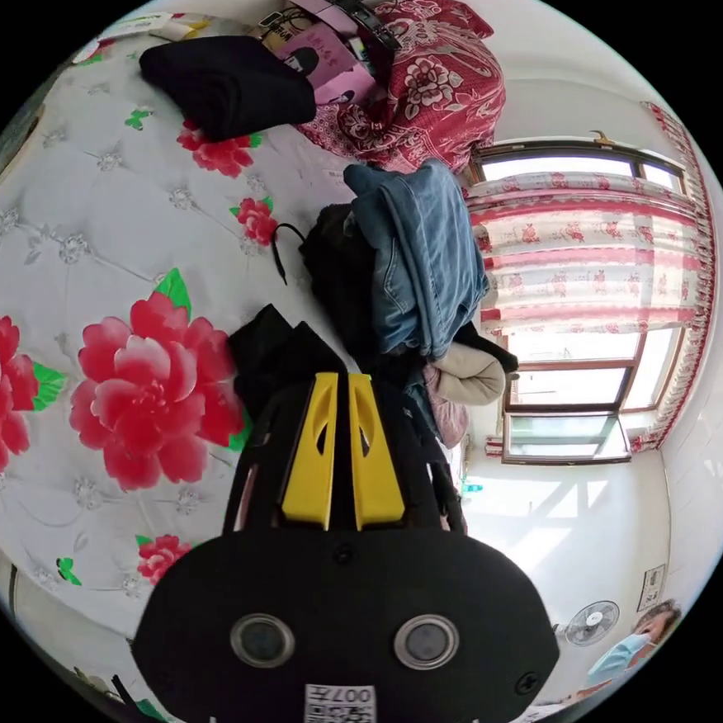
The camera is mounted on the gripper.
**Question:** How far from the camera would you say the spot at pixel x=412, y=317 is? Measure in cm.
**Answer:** 34.0 centimetres

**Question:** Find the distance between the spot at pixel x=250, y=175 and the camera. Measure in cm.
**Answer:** 23.9 centimetres

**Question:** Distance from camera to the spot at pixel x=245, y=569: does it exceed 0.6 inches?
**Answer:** yes

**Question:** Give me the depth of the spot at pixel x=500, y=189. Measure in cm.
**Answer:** 89.9 centimetres

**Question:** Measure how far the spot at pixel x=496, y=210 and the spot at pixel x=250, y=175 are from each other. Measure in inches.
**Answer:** 49.4 inches

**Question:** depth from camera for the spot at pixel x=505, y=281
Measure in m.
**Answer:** 1.217 metres

